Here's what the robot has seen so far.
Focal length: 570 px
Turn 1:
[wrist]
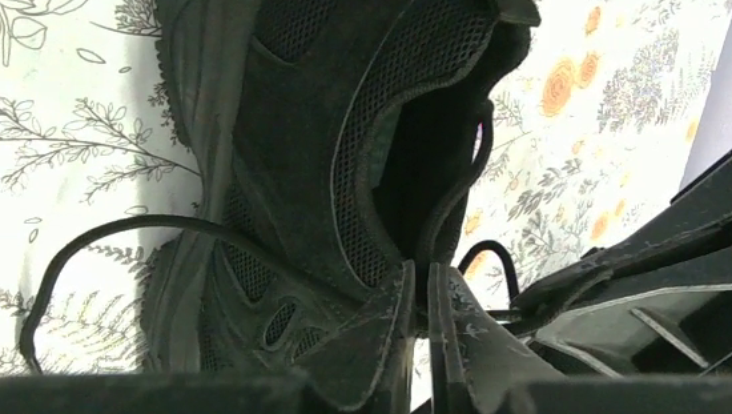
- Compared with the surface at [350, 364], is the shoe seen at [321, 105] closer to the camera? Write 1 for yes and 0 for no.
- 0
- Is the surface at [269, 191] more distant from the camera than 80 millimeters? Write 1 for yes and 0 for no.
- 1
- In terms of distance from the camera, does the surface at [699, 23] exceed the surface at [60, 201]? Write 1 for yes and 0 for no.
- 1
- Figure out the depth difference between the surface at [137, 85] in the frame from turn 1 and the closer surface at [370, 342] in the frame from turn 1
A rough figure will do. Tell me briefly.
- Estimated 118 millimeters.
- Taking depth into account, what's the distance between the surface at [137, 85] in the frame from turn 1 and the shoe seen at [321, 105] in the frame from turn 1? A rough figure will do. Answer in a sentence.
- They're about 82 millimeters apart.
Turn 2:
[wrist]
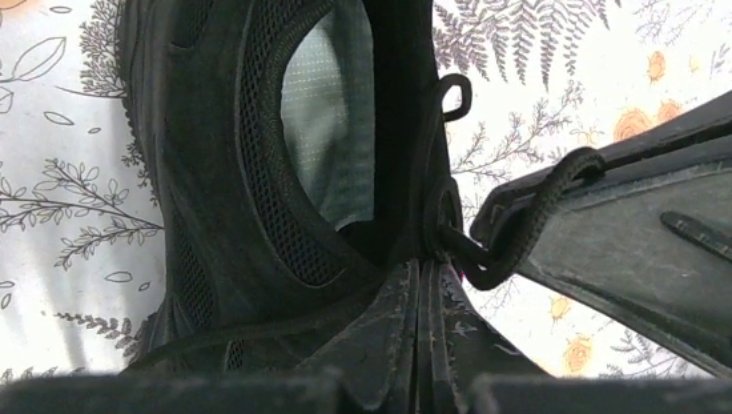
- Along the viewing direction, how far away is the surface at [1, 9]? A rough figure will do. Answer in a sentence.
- I'd say 201 millimeters.
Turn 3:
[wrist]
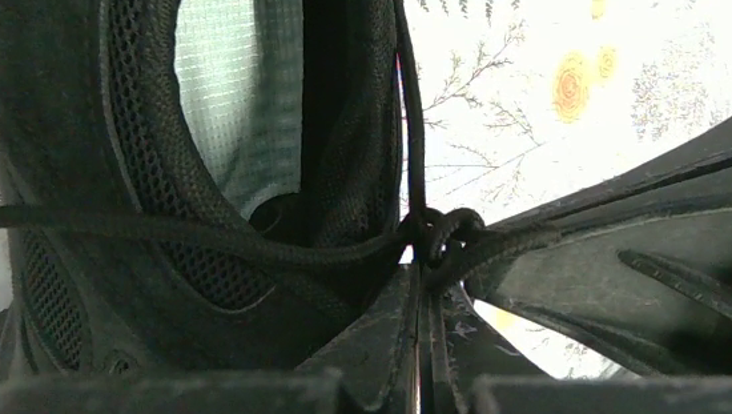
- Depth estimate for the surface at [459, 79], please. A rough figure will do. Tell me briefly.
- 273 millimeters.
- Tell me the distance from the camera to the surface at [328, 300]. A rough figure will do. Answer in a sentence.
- It's roughly 118 millimeters from the lens.
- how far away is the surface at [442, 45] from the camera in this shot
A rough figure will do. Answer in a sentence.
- The camera is 263 millimeters from the surface at [442, 45].
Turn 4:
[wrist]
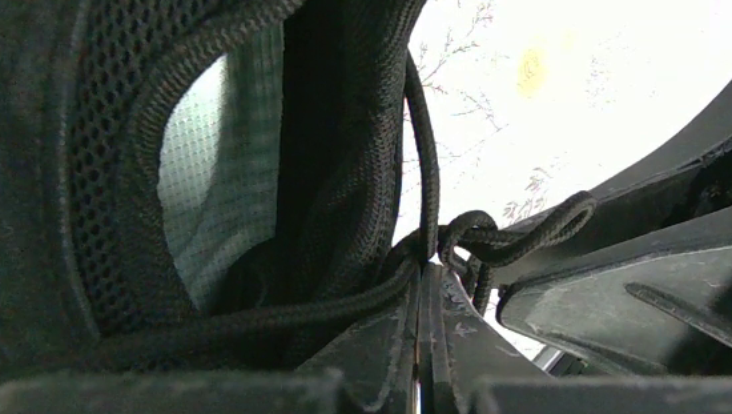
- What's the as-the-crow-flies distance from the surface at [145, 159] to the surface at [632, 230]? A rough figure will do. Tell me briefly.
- 139 millimeters or so.
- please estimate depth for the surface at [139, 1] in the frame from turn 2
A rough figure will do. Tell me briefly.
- 200 millimeters from the camera.
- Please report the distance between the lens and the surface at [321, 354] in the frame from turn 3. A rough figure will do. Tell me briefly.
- Estimated at 88 millimeters.
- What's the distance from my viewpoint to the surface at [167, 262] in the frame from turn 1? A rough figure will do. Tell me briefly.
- Looks like 235 millimeters.
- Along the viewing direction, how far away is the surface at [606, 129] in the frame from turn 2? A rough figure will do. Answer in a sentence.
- It's roughly 339 millimeters from the lens.
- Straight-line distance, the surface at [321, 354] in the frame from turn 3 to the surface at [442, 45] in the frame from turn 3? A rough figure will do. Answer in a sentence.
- I'd say 204 millimeters.
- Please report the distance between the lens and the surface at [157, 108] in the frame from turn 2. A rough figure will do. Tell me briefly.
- Maybe 175 millimeters.
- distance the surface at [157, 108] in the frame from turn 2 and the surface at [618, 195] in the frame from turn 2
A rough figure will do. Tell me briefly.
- Around 132 millimeters.
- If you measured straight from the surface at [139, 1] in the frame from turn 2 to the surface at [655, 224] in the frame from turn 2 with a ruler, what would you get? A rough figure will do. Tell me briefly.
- Approximately 177 millimeters.
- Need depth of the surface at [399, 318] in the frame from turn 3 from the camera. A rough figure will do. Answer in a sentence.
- The surface at [399, 318] in the frame from turn 3 sits about 101 millimeters away.
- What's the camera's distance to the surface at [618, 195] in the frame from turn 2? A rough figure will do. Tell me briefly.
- 105 millimeters.
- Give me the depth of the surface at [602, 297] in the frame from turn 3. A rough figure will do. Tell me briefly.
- Roughly 127 millimeters from the viewpoint.
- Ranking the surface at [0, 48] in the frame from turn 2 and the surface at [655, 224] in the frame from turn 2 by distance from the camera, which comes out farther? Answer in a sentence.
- The surface at [0, 48] in the frame from turn 2 is the more distant one.
